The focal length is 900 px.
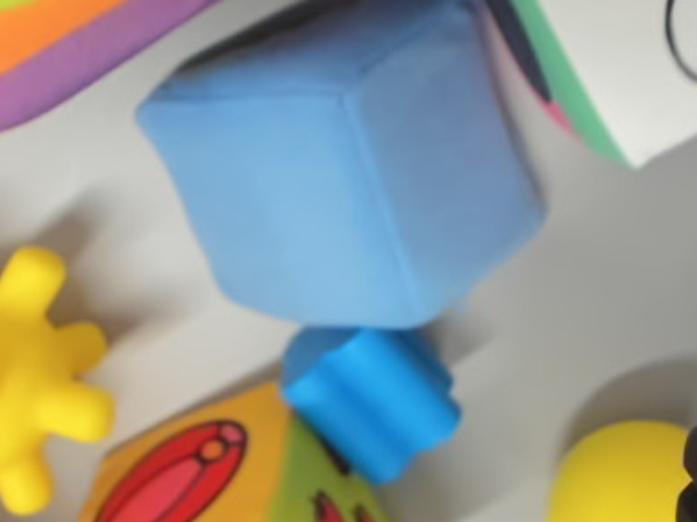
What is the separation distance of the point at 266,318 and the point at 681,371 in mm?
131

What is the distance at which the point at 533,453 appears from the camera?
0.299 meters

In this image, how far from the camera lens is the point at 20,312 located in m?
0.246

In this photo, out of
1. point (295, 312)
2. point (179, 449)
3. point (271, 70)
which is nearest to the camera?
point (271, 70)

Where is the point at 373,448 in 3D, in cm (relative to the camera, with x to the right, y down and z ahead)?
(0.7, 5.2, 25.5)

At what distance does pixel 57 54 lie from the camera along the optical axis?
0.594 ft

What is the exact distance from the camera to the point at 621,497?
257 millimetres

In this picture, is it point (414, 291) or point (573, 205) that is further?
point (573, 205)

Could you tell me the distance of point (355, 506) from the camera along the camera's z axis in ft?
0.858

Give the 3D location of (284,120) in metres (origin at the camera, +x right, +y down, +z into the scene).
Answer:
(-0.015, -0.034, 0.214)

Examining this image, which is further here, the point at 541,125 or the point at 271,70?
the point at 541,125

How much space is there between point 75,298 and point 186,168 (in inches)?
2.59

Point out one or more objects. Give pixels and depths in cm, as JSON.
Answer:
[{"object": "bin", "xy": [680, 257], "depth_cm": 27.4}, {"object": "soft blue cube", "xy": [341, 159], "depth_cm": 21.3}]

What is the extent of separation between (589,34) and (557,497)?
15.3cm

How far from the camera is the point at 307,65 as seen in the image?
0.213 metres

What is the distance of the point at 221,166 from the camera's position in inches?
9.20

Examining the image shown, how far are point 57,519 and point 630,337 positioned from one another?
0.193 meters

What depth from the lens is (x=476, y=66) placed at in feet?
0.771
